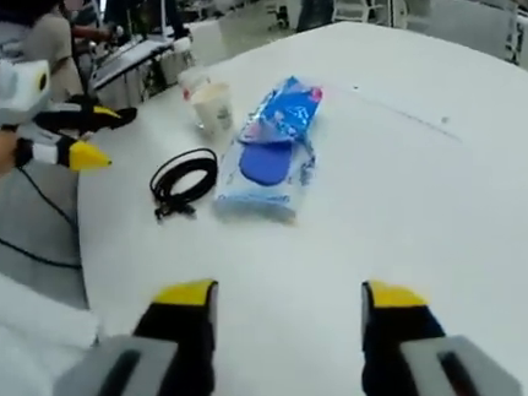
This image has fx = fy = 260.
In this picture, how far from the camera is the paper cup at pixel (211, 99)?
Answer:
15.3 in
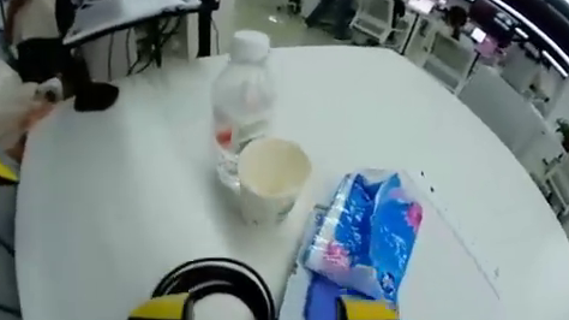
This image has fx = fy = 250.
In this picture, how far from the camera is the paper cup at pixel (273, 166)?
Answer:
9.6 in
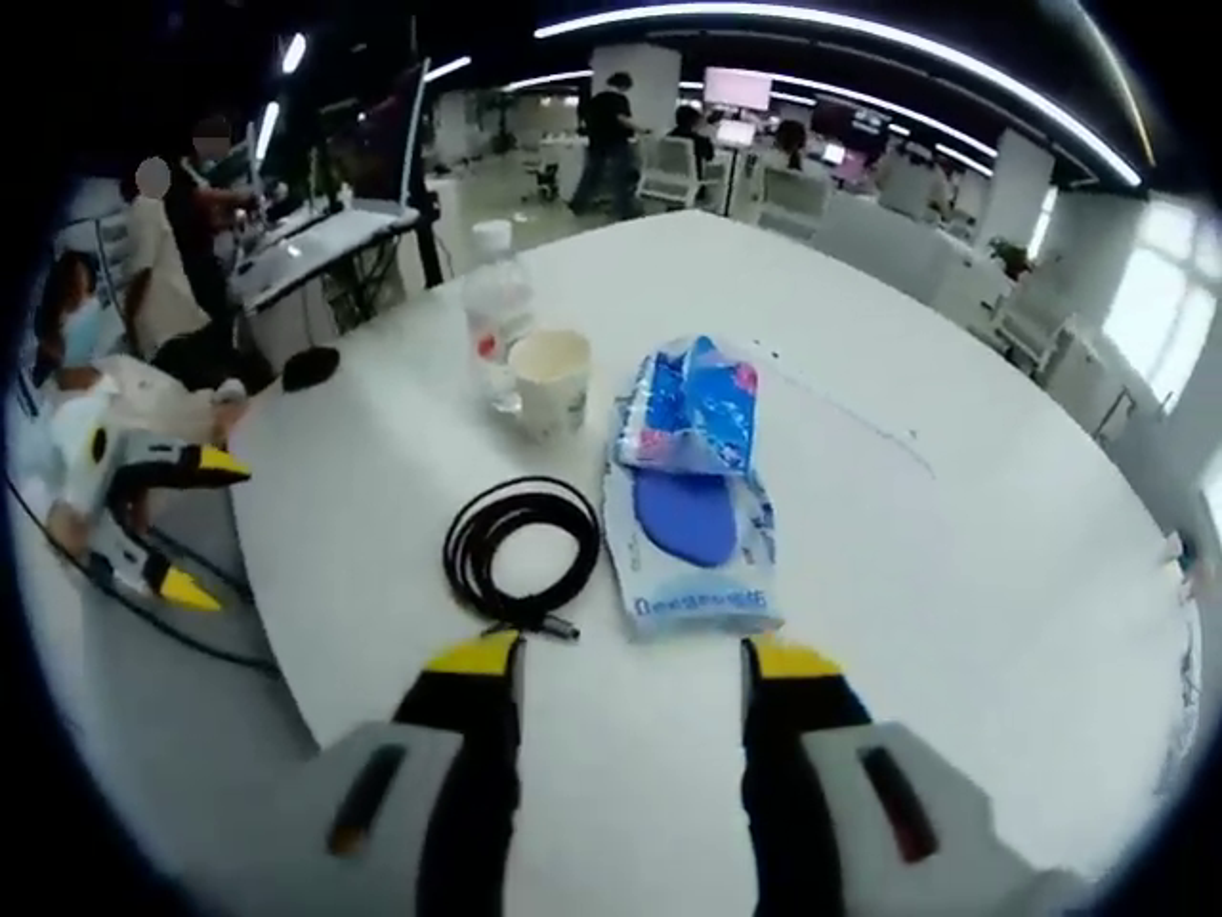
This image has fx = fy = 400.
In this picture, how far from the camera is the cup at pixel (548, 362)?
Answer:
12.6 in
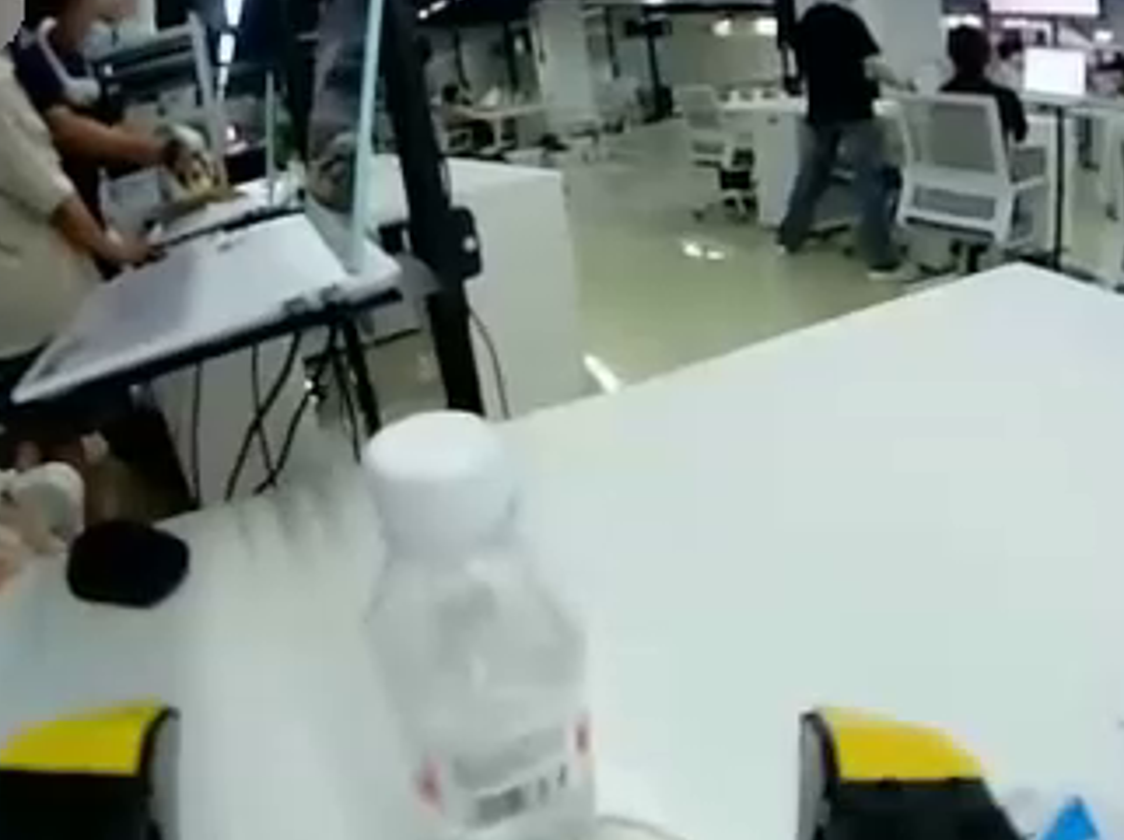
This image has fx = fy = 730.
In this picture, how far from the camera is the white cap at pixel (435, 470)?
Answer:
6.2 in
